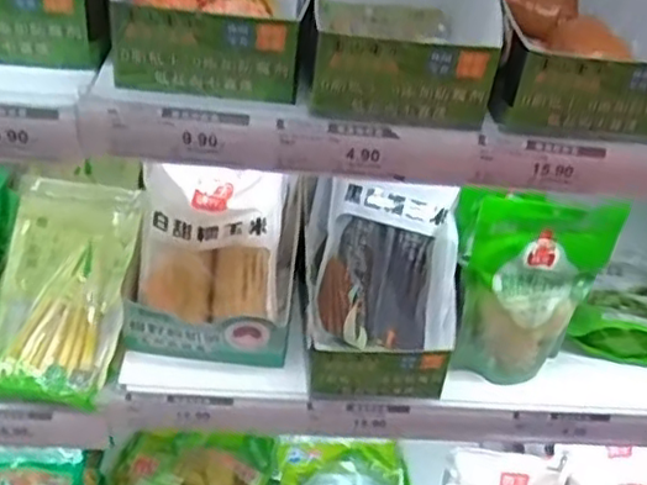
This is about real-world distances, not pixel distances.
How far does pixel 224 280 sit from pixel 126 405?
0.15 metres

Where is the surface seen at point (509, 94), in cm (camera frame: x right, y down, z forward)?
(13.8, -11.0, 57.7)

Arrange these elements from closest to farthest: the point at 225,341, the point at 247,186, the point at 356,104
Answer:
the point at 356,104 → the point at 247,186 → the point at 225,341

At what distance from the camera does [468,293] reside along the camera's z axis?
0.77 metres

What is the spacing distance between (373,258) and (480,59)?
288 mm

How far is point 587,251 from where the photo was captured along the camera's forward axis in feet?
2.52

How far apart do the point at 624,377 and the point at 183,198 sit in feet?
1.63

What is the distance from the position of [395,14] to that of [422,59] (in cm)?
19.1

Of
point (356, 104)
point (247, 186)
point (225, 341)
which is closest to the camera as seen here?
point (356, 104)

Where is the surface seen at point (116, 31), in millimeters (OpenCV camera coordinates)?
(-144, -147, 548)

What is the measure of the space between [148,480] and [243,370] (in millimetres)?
307

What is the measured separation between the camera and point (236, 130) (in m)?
0.57

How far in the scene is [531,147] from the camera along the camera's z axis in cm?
59.2

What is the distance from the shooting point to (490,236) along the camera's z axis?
28.97 inches

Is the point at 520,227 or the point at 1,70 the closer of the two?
the point at 1,70

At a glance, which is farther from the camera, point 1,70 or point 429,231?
point 429,231

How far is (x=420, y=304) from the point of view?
2.578 ft

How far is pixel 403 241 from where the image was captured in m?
0.78

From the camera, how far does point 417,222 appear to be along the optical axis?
0.77m

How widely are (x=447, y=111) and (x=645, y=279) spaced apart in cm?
54.1

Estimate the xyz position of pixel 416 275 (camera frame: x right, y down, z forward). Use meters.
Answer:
(0.093, 0.033, 0.782)

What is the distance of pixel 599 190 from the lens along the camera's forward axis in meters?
0.63

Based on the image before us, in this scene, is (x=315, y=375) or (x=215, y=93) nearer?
(x=215, y=93)
